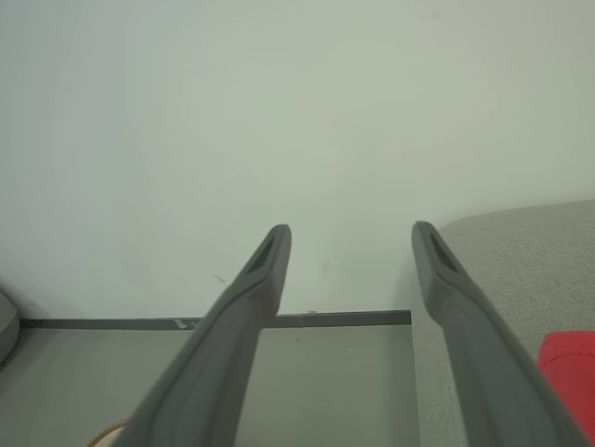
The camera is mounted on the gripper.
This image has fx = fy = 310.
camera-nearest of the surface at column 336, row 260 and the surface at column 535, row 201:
The surface at column 535, row 201.
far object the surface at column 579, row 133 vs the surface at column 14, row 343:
The surface at column 14, row 343.
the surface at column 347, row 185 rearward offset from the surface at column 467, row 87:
14.4 centimeters.
